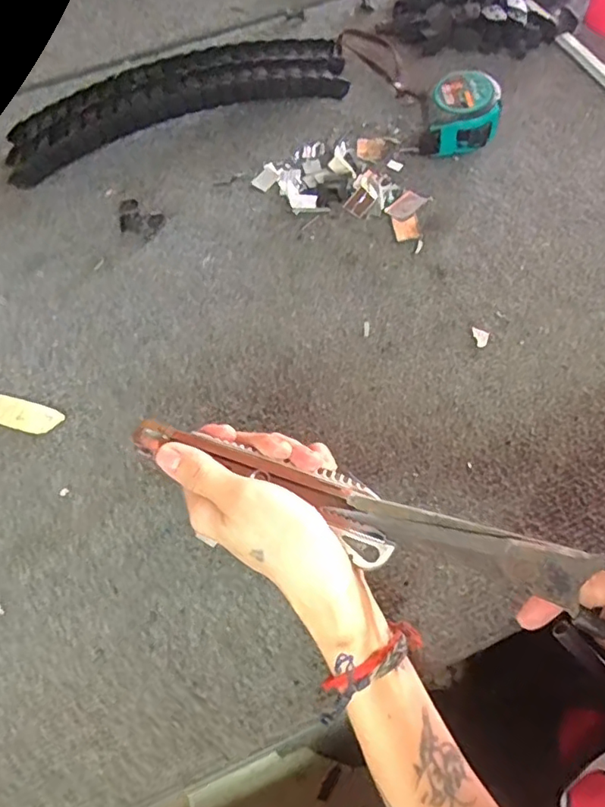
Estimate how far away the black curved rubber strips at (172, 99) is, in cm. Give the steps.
Edges: (8, 151), (342, 54)
Physical span ≈ 31.0 cm
Span in the image = √((342 - 8)² + (151 - 54)²) = 348 px
Focal length ≈ 550 px
Distance from the camera = focal length × physical span / span in the image = 550 × 31.0 / 348 = 49.0 cm
